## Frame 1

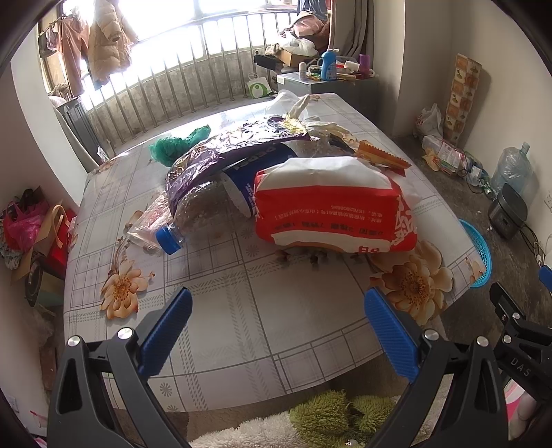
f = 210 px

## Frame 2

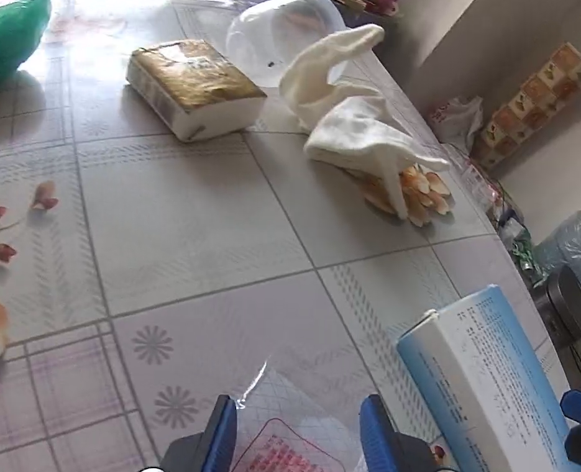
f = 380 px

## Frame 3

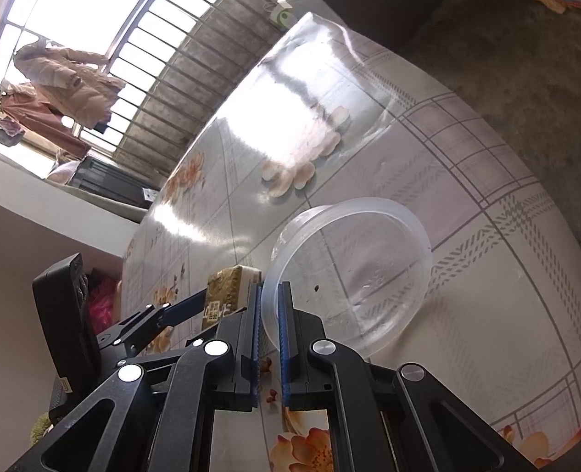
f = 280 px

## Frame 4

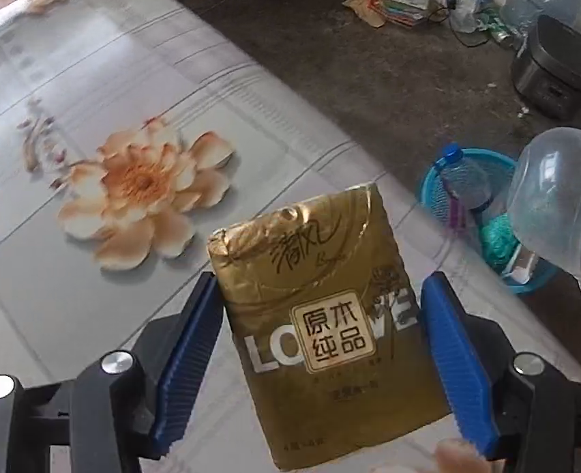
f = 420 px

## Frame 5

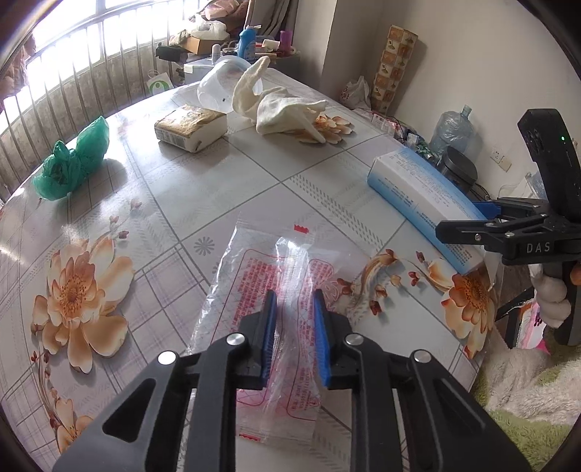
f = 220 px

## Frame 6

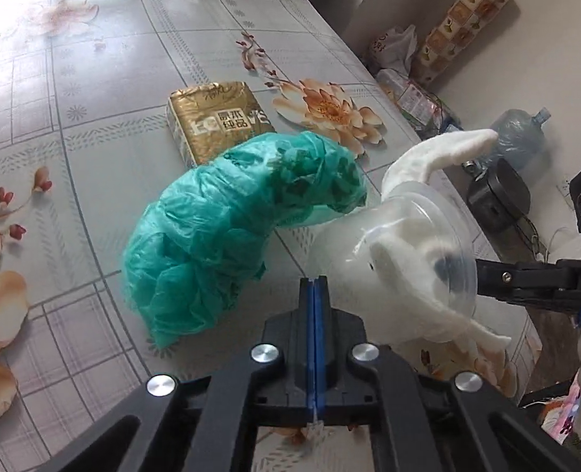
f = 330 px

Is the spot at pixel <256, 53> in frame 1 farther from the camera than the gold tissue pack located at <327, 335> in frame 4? Yes.
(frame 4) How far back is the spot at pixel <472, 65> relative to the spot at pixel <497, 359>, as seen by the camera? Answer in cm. 99.7 cm.
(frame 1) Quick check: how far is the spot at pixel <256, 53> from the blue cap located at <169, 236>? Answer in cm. 187.9 cm.
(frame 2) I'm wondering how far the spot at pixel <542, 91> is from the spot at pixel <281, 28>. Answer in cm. 145.4 cm.
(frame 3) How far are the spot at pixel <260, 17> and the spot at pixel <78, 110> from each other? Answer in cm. 150.5 cm.
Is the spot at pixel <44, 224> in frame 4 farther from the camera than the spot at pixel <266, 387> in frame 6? Yes.
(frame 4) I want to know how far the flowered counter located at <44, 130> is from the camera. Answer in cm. 25.0 cm.
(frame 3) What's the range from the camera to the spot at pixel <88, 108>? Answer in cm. 132.4 cm.
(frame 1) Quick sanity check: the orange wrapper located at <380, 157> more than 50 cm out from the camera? No.
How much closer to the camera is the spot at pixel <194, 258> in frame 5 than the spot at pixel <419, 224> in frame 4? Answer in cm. 11.5 cm.
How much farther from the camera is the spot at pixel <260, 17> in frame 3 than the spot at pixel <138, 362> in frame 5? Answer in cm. 160.0 cm.
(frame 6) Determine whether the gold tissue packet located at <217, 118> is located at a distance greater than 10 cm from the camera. Yes.
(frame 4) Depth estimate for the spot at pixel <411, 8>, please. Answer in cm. 109.2 cm.
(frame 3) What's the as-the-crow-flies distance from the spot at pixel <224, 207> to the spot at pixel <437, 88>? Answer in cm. 26.4 cm.
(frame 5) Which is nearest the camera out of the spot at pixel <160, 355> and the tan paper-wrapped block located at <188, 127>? The spot at pixel <160, 355>.
